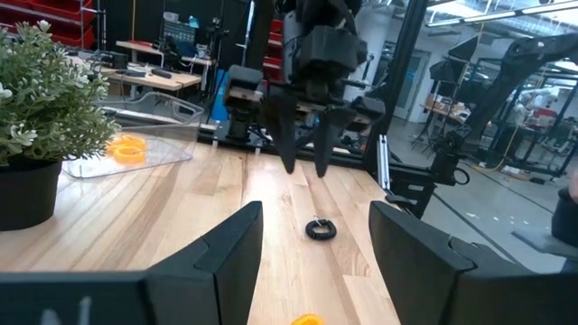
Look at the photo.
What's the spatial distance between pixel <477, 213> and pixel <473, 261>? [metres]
3.86 meters
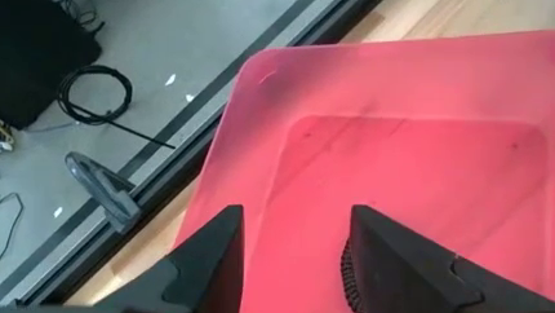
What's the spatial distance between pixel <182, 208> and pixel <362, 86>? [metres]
0.17 meters
